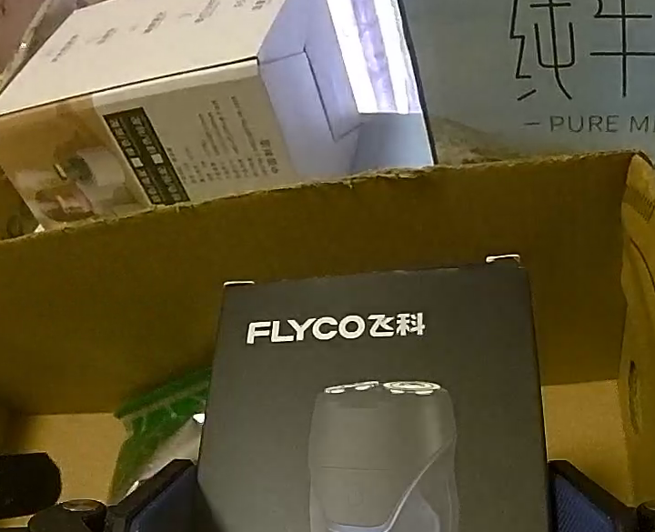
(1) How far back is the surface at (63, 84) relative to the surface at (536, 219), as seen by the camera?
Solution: 4.9 in
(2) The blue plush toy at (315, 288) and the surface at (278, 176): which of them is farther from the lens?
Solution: I'd need a view that shows the blue plush toy, and this one doesn't.
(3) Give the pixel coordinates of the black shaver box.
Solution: (373, 462)
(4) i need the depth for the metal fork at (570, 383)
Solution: I can't tell, because I don't see any metal fork.
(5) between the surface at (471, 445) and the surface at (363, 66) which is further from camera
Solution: The surface at (363, 66)
